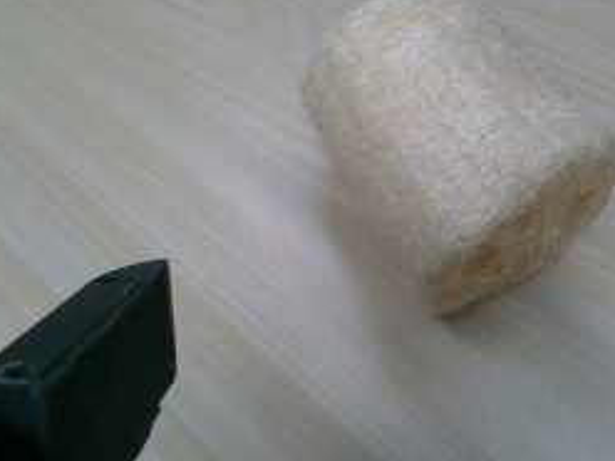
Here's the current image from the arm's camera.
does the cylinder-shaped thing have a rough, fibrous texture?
yes, it's covered in rough, tangled fibres.
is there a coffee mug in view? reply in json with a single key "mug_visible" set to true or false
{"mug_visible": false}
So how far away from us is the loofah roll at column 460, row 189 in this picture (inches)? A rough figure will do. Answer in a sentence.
It's 4 in away.
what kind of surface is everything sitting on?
it's a pale surface with a light wood-grain pattern.
